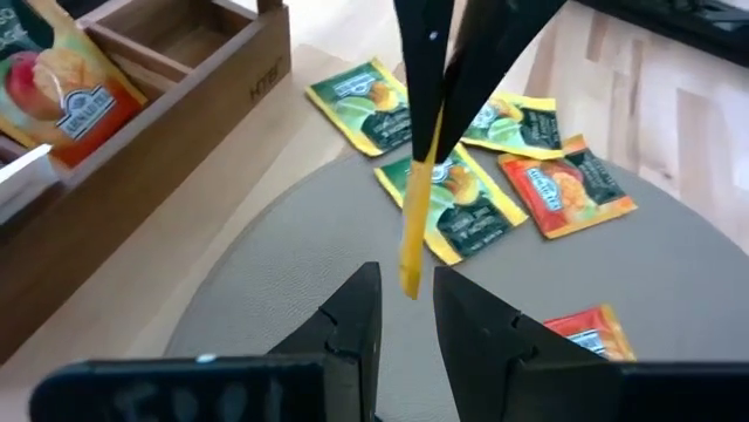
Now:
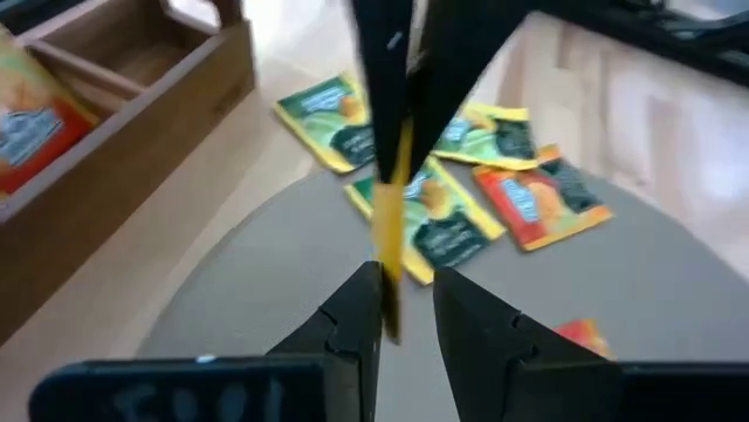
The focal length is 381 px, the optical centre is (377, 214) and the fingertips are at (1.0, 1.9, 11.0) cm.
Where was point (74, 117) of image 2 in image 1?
[125, 96]
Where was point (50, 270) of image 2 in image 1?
[104, 238]
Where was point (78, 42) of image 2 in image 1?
[130, 25]
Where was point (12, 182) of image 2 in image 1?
[73, 155]
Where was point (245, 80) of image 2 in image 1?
[280, 64]
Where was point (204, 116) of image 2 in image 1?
[242, 98]
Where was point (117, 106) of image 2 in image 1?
[165, 86]
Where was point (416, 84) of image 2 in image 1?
[451, 75]
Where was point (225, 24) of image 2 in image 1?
[263, 9]
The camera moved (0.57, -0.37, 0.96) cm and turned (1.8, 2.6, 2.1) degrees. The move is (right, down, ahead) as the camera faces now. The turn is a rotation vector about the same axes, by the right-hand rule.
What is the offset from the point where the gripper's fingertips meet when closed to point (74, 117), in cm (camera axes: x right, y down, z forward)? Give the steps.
Same point in image 1: (125, 96)
Lens distortion: small
With the camera's turn undone = (125, 96) rotated by (-1.8, -2.6, -2.1) degrees = (98, 115)
Parallax in x = 98 - 74 = 24 px
Pixels from centre = 98 - 377 = -279 px
Depth = (focal length * move right - pixels from centre * move ahead) / parallax = (381 * 0.57 - (-279) * 0.96) / 24 = (217.17 - (-267.84)) / 24 = 485.01 / 24 = 20.2 cm
Right of the camera: about -16.4 cm
Down from the camera: about -5.2 cm
Offset = (right, down, depth) - fingertips = (-16.4, -5.2, 20.2) - (1.0, 1.9, 11.0) = (-17.4, -7.1, 9.2) cm
If I closed now, would that point be between the fingertips? no
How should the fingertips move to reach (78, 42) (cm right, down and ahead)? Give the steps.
Same point in image 1: (130, 25)
Lens distortion: small
With the camera's turn undone = (130, 25) rotated by (-1.8, -2.6, -2.1) degrees = (102, 44)
Parallax in x = 102 - 78 = 24 px
Pixels from centre = 102 - 377 = -275 px
Depth = (focal length * move right - pixels from centre * move ahead) / parallax = (381 * 0.57 - (-275) * 0.96) / 24 = (217.17 - (-264)) / 24 = 481.17 / 24 = 20.0 cm
Right of the camera: about -15.9 cm
Down from the camera: about -9.1 cm
Offset = (right, down, depth) - fingertips = (-15.9, -9.1, 20.0) - (1.0, 1.9, 11.0) = (-16.9, -11.0, 9.0) cm
If I closed now, would that point be between the fingertips? no
